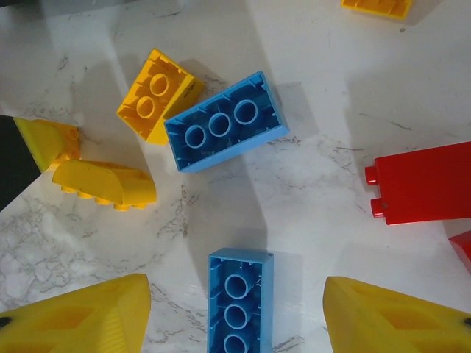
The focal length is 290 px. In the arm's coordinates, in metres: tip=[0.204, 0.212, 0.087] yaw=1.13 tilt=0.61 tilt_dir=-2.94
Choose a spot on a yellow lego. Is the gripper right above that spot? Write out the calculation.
Yellow lego: pixel (164, 90)
Spot straight below the gripper: (290, 248)
Gap right in the picture ~ -0.071 m
Gap up in the picture ~ 0.095 m
Picture right, in the arm's axes = (cos(yaw), sin(yaw)) = (cos(1.13), sin(1.13)) = (0.427, 0.904)
Picture up, in the arm's axes = (-sin(yaw), cos(yaw)) = (-0.904, 0.427)
Move = gap right * picture right + gap up * picture up = -0.071 * (0.427, 0.904) + 0.095 * (-0.904, 0.427) = (-0.116, -0.024) m
Target = tip + move = (0.204, 0.212) + (-0.116, -0.024) = (0.088, 0.188) m
Length of the move = sqrt((-0.116)**2 + (-0.024)**2) = 0.118 m
Lined up (within 0.02 m)? 0.118 >= 0.02, so no
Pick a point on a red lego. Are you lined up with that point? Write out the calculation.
Red lego: pixel (424, 184)
Spot straight below the gripper: (290, 248)
Gap right in the picture ~ 0.063 m
Gap up in the picture ~ 0.035 m
Picture right, in the arm's axes = (cos(yaw), sin(yaw)) = (cos(1.13), sin(1.13)) = (0.427, 0.904)
Picture up, in the arm's axes = (-sin(yaw), cos(yaw)) = (-0.904, 0.427)
Move = gap right * picture right + gap up * picture up = 0.063 * (0.427, 0.904) + 0.035 * (-0.904, 0.427) = (-0.005, 0.072) m
Target = tip + move = (0.204, 0.212) + (-0.005, 0.072) = (0.199, 0.284) m
Length of the move = sqrt((-0.005)**2 + 0.072**2) = 0.072 m
Lined up (within 0.02 m)? 0.072 >= 0.02, so no
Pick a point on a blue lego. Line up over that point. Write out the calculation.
Blue lego: pixel (239, 119)
Spot straight below the gripper: (290, 248)
Gap right in the picture ~ -0.021 m
Gap up in the picture ~ 0.071 m
Picture right, in the arm's axes = (cos(yaw), sin(yaw)) = (cos(1.13), sin(1.13)) = (0.427, 0.904)
Picture up, in the arm's axes = (-sin(yaw), cos(yaw)) = (-0.904, 0.427)
Move = gap right * picture right + gap up * picture up = -0.021 * (0.427, 0.904) + 0.071 * (-0.904, 0.427) = (-0.073, 0.011) m
Target = tip + move = (0.204, 0.212) + (-0.073, 0.011) = (0.131, 0.223) m
Length of the move = sqrt((-0.073)**2 + 0.011**2) = 0.074 m
Lined up already (within 0.02 m)? 0.074 >= 0.02, so no
